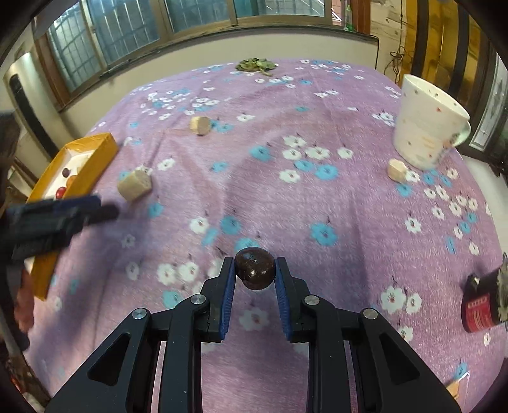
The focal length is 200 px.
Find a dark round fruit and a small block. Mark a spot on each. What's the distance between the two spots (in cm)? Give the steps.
Dark round fruit: pixel (254, 264), depth ~ 11.2 cm
Small block: pixel (397, 169), depth ~ 16.4 cm
Gap in the image plane ~ 17.3 cm
Depth gap = 16.4 - 11.2 = 5.2 cm
Total distance = sqrt(gap in the image plane**2 + depth gap**2) = sqrt(17.3**2 + 5.2**2) = 18.1 cm
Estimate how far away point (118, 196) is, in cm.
21.7
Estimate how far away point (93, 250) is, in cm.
17.6
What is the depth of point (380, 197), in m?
0.167
